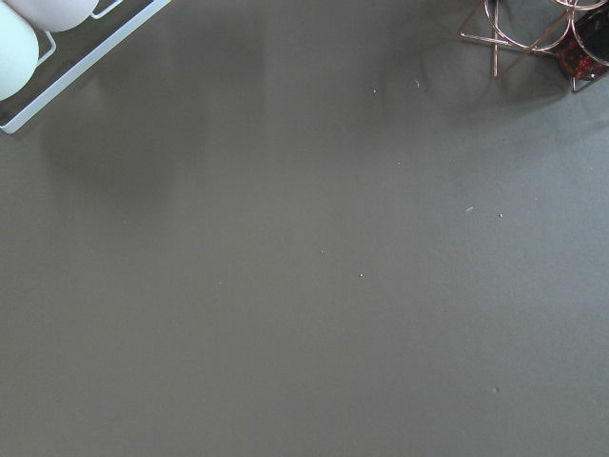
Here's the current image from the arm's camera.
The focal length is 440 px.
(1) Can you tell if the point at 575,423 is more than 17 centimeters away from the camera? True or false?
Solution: True
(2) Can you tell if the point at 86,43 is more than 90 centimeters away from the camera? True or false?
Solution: False
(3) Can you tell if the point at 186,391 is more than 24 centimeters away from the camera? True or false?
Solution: True
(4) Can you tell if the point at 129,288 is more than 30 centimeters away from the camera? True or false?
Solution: True
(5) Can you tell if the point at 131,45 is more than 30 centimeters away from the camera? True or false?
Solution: True
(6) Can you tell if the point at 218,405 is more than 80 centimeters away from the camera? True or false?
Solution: False
